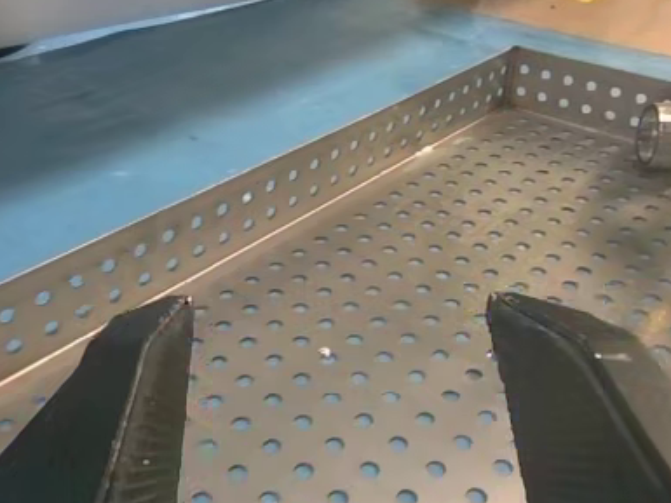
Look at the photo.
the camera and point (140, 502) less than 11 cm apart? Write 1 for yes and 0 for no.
1
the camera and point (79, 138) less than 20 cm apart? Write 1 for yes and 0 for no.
0
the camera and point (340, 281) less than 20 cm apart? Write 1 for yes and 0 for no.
0
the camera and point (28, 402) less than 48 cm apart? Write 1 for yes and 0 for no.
1
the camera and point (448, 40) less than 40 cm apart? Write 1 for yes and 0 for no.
0
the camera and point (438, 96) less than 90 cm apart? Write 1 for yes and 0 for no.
1
